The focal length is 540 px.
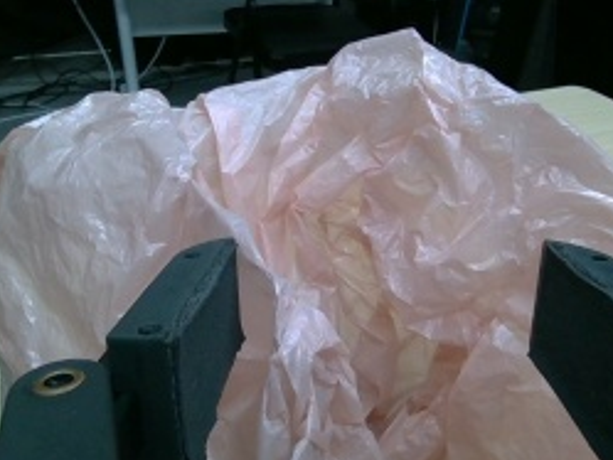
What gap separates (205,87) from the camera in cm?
220.3

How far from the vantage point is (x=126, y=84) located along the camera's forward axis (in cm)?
205.1

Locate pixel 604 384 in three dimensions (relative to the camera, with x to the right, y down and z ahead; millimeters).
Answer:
(46, 24, 77)

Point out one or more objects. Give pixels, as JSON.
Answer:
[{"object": "pink bag", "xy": [363, 227]}]

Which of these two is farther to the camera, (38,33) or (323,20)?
(38,33)

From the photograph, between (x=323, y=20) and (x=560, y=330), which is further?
(x=323, y=20)

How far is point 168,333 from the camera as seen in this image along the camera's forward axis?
72 mm

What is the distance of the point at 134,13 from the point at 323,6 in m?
0.664

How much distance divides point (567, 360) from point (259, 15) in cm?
163.8

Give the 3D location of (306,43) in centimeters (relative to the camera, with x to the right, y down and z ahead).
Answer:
(0.3, -49.4, 143.9)

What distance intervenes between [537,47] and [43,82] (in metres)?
1.789

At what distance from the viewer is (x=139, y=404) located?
0.234 ft

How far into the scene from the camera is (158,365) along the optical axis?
70mm

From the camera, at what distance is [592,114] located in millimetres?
645

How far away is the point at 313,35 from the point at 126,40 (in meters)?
0.765

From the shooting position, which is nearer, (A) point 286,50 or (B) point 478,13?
(A) point 286,50

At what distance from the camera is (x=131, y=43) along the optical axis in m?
1.917

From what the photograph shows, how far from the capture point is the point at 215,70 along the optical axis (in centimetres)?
235.6
